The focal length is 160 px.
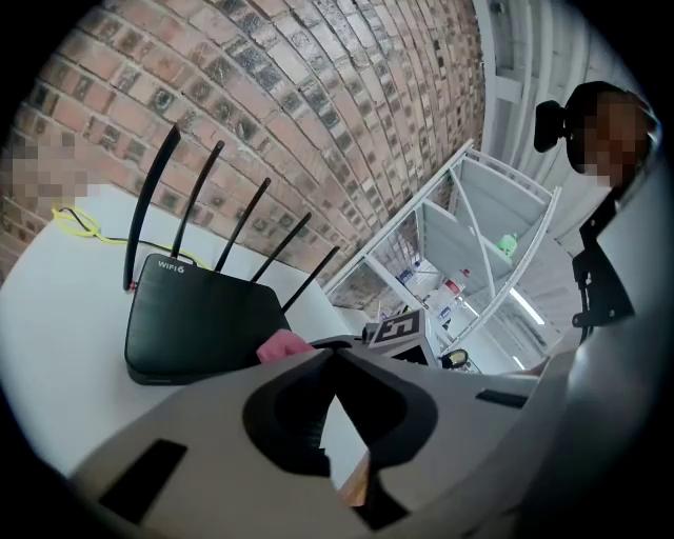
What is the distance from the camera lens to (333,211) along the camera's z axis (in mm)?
590

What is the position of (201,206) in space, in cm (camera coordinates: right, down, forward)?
(-34.9, -15.5, 32.6)

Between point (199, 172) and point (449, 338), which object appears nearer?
point (199, 172)

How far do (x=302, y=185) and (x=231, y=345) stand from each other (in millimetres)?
454

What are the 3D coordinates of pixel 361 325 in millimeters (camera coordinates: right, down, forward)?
(212, 496, 1269)

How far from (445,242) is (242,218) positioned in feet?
3.579

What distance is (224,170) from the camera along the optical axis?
306 mm

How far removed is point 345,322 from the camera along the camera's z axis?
107.9cm

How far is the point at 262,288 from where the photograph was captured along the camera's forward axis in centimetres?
32.3

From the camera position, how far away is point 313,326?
0.449m

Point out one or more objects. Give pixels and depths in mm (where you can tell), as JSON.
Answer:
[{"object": "black router", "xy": [201, 317], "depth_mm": 169}, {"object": "yellow cable", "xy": [96, 232]}, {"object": "red cloth", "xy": [283, 346], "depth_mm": 193}]

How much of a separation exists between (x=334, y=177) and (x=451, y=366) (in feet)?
1.860

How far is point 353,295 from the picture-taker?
1.265 m

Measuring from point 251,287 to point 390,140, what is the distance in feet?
2.198

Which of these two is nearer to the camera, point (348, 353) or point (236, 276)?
point (348, 353)

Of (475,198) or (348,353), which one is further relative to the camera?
(475,198)

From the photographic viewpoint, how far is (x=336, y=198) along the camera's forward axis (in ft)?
1.831

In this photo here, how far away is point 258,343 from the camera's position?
213 millimetres
